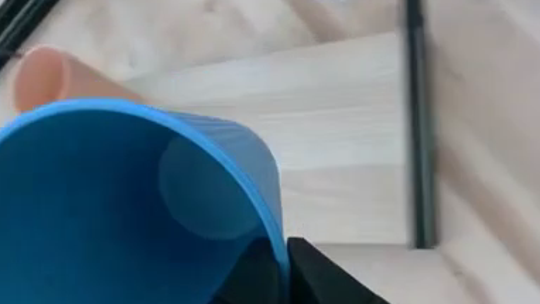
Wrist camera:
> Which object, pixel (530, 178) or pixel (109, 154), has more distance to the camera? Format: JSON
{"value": "pixel (530, 178)"}
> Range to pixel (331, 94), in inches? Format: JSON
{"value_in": 17.6}
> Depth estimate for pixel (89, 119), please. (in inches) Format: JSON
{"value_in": 4.5}
